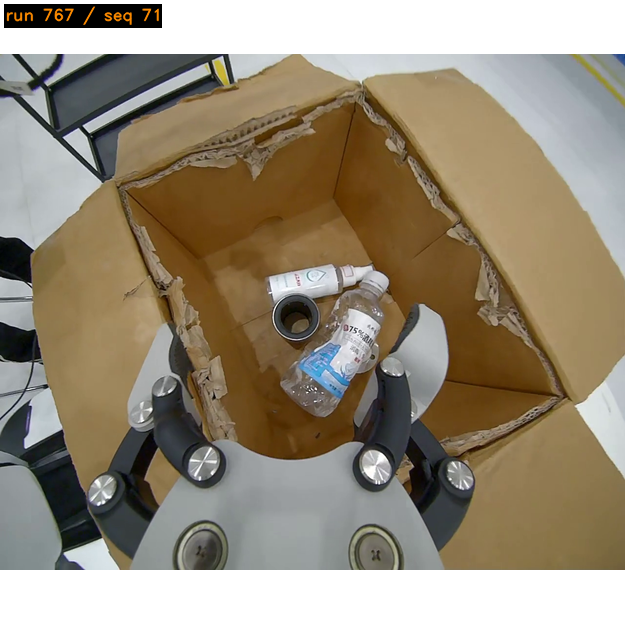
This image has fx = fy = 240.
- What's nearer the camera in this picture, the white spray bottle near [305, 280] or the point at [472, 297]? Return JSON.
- {"result": "point at [472, 297]"}
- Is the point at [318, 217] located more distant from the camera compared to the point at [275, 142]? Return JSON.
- {"result": true}
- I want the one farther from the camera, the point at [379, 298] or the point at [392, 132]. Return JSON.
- {"result": "point at [379, 298]"}
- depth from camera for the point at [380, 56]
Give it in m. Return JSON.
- {"result_m": 1.258}
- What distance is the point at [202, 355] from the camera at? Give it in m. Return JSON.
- {"result_m": 0.179}
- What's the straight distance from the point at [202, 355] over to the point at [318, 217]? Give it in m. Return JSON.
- {"result_m": 0.256}
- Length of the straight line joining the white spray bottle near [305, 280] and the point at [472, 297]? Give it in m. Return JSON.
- {"result_m": 0.172}
